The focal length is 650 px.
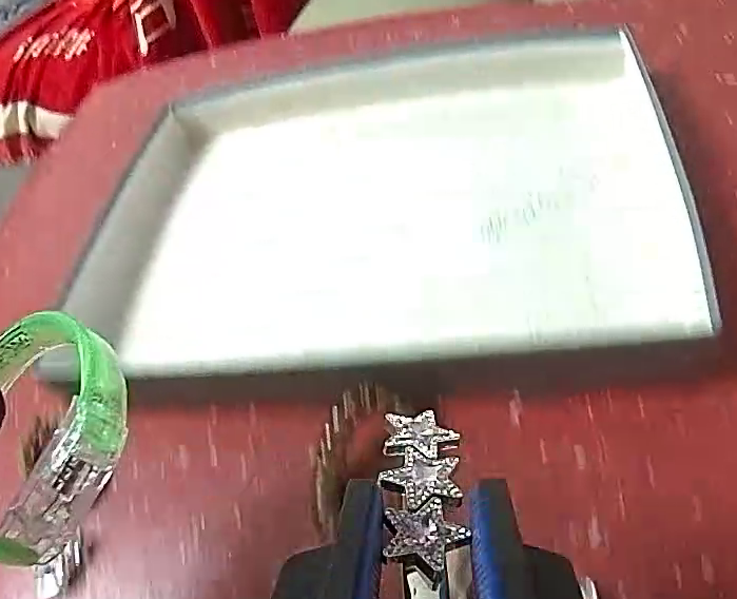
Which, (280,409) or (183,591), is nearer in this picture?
(183,591)

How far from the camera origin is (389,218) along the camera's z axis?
315mm

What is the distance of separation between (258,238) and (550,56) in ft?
0.629

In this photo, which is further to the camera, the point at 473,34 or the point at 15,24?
the point at 15,24

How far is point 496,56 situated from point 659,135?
0.120 meters

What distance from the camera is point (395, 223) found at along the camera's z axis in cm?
31.2

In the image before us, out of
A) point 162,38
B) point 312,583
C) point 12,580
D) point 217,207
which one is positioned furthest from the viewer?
point 162,38

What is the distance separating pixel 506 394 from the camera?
0.783ft

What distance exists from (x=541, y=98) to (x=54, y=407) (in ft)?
1.033

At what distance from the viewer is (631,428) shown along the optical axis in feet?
0.711

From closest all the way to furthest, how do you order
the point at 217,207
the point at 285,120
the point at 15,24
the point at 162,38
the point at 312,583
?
the point at 312,583
the point at 217,207
the point at 285,120
the point at 162,38
the point at 15,24

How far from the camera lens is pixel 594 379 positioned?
8.82 inches

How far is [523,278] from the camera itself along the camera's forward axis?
10.59 inches

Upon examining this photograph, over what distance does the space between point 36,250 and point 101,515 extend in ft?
0.758

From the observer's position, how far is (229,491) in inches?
9.75

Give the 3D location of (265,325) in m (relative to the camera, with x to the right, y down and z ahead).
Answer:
(-0.047, 0.012, 0.294)

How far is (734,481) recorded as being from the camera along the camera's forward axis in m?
0.192

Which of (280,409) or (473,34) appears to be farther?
(473,34)

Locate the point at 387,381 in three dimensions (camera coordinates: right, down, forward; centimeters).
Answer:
(0.7, 3.0, 23.8)

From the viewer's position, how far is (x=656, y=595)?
0.177 m

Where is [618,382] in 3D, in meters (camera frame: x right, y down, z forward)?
(0.091, 0.030, 0.224)

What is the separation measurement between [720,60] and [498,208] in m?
0.191

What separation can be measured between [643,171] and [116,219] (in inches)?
11.10
